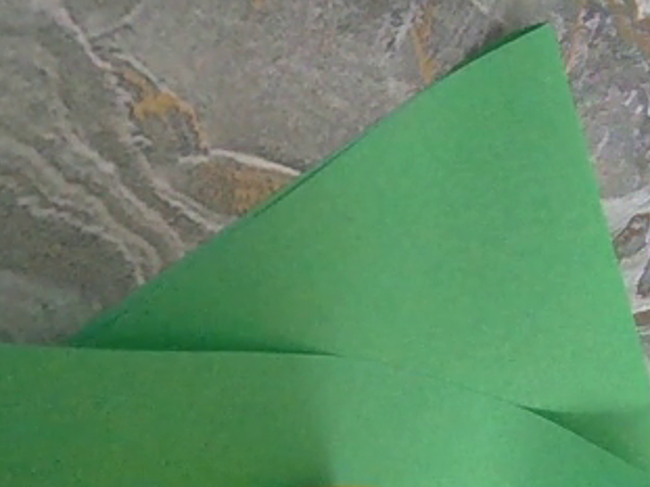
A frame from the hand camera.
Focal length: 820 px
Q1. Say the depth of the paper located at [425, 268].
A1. 8.7 cm

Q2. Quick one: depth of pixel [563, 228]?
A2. 9.7 cm

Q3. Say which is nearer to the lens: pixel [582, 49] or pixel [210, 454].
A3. pixel [210, 454]

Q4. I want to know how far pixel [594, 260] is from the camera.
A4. 10.2 cm

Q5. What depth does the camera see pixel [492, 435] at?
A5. 9.7 cm

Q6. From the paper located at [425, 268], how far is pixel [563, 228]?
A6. 2.1 cm

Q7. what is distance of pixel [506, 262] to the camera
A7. 9.3 cm

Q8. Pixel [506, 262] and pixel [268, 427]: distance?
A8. 3.4 cm

